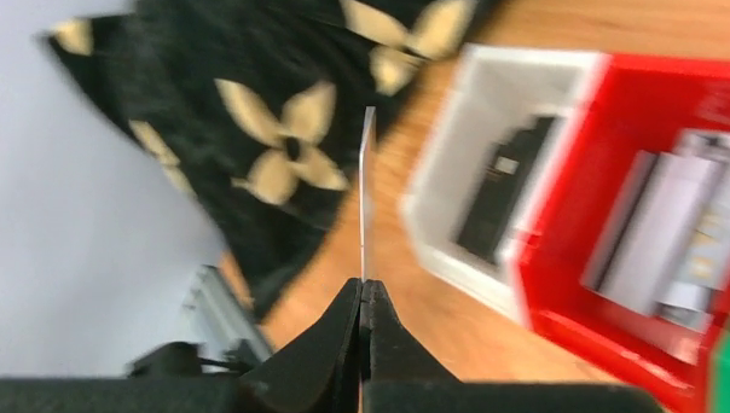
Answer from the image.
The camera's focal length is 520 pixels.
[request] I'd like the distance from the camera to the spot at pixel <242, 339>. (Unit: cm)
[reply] around 69.9 cm
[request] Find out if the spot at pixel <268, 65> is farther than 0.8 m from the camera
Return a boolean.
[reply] false
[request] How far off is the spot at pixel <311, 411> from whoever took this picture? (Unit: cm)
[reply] around 4.6 cm
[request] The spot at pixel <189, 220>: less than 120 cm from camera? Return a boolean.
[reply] true
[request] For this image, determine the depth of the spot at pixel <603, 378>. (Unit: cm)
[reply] around 32.7 cm
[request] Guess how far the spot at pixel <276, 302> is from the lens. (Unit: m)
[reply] around 0.661 m
